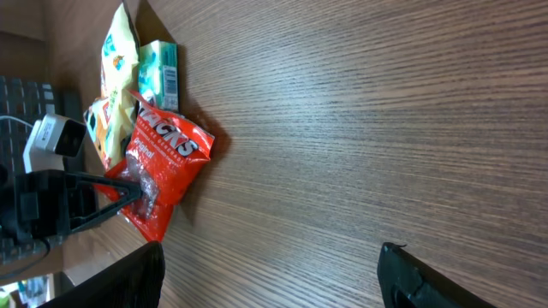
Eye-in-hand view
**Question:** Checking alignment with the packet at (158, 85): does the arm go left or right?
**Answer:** left

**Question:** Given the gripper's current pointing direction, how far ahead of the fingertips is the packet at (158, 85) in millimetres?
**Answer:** approximately 227 millimeters

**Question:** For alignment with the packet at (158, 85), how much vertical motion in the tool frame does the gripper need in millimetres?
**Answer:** 14 millimeters up

